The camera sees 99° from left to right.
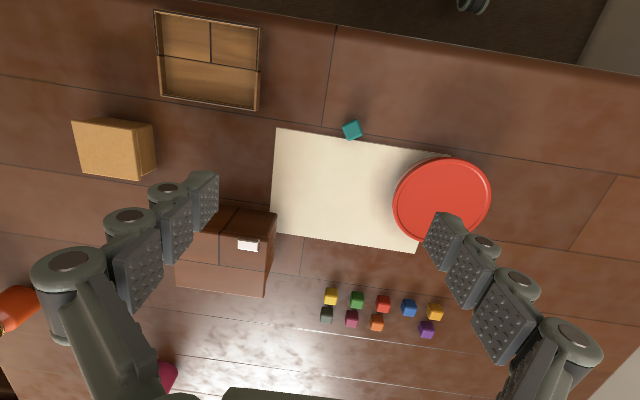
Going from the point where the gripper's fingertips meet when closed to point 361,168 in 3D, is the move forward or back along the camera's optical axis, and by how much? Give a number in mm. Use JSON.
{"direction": "forward", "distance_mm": 267}

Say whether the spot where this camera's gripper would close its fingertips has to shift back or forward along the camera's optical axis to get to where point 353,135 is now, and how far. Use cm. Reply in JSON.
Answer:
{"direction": "forward", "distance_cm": 22.3}

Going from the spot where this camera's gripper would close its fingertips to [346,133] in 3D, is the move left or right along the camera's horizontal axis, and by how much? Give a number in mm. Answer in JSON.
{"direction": "right", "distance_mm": 32}

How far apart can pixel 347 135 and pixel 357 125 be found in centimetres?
1.9

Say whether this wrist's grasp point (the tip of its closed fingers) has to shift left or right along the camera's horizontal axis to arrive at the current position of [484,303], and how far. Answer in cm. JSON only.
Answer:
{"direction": "right", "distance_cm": 5.8}

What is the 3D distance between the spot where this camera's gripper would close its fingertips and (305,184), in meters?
0.29

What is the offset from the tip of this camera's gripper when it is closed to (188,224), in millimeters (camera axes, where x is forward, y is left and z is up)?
(-35, 59, -5)

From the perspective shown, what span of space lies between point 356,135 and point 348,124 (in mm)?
18

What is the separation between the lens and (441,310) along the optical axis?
0.51m

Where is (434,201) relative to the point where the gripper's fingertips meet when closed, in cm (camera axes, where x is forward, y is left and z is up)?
(23.7, -15.8, 0.3)

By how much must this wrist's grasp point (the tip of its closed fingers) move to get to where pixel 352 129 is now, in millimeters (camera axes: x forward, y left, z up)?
(221, -40, 101)

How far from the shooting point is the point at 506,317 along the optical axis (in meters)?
0.09

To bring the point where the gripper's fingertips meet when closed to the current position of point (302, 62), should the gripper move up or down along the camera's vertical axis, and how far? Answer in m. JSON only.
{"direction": "up", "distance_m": 0.187}

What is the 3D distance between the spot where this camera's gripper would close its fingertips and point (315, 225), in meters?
0.32

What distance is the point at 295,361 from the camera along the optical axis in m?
0.62

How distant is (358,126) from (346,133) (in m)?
0.02

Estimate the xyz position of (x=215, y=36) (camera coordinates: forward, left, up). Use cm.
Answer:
(34.5, 13.2, 20.6)

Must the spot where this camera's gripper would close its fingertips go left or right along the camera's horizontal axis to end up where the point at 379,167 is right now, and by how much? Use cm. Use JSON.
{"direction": "right", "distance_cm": 8.6}

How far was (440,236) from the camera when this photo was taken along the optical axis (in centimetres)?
14.0

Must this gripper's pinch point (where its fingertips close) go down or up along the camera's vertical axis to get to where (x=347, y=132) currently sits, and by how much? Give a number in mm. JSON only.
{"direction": "up", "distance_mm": 98}
